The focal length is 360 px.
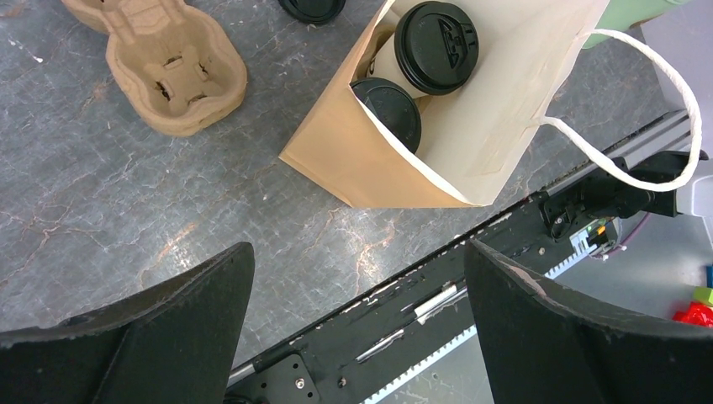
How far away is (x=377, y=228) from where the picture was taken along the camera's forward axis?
1.547ft

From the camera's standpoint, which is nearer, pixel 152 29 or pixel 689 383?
pixel 689 383

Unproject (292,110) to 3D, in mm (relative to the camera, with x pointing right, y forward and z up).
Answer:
(-85, 440, 112)

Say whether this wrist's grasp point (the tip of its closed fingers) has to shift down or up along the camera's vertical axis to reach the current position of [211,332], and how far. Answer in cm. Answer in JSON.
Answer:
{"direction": "down", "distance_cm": 1.9}

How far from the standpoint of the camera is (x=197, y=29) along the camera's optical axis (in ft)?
1.139

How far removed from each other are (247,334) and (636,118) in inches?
28.62

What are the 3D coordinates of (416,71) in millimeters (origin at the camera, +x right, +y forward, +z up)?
(52, 346, 126)

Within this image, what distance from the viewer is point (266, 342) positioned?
42.3 cm

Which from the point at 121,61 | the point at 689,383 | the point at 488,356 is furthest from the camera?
the point at 121,61

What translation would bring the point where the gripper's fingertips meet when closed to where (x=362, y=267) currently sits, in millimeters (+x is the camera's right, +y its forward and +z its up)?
(2, 315, -63)

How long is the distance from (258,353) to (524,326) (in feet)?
1.278

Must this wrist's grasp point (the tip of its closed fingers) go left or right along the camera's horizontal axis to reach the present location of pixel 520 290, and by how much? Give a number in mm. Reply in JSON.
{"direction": "right", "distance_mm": 44}

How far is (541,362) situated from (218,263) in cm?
9.5

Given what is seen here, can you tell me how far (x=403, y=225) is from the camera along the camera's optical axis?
0.484 m

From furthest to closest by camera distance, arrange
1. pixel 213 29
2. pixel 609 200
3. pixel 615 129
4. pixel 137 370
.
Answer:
pixel 615 129 → pixel 609 200 → pixel 213 29 → pixel 137 370

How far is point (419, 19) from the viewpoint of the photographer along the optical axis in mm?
342

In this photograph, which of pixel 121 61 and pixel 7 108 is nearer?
pixel 121 61

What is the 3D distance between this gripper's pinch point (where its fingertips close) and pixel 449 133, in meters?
0.212

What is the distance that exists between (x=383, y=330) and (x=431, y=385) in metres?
0.107

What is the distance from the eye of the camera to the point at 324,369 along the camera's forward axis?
17.35 inches

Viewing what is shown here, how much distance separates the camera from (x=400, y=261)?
482 millimetres

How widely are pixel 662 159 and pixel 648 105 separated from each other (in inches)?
9.85

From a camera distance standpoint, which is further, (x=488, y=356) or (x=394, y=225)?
(x=394, y=225)

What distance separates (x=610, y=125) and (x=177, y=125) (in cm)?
66.5

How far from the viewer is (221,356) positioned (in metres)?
0.114

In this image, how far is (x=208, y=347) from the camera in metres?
0.104

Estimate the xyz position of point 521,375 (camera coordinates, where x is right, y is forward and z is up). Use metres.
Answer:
(0.042, 0.095, -0.046)
